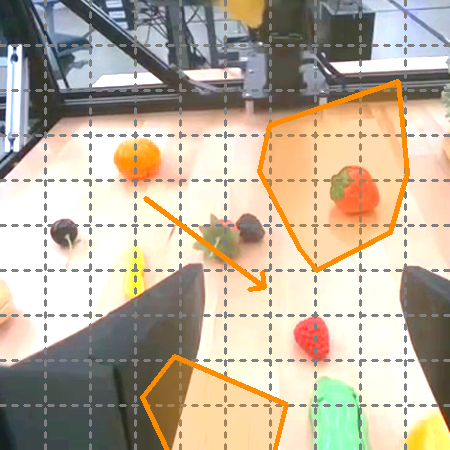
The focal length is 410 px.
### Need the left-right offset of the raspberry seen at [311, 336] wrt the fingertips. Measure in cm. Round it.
2 centimetres right

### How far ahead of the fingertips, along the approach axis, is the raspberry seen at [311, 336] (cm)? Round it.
around 13 centimetres

